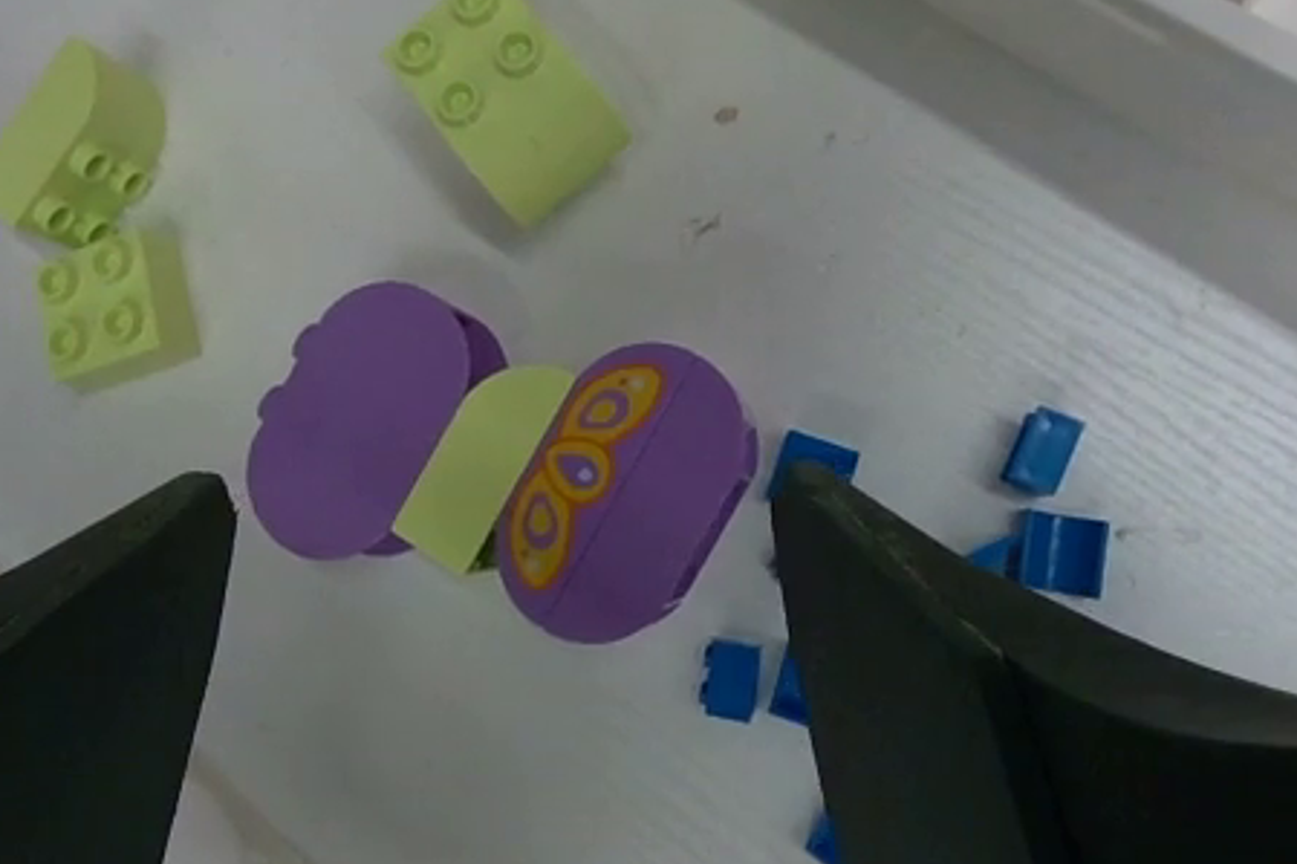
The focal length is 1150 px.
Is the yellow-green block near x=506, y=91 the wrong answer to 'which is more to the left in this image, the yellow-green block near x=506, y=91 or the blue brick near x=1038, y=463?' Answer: no
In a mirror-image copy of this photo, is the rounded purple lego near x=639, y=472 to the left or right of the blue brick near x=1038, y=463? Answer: right
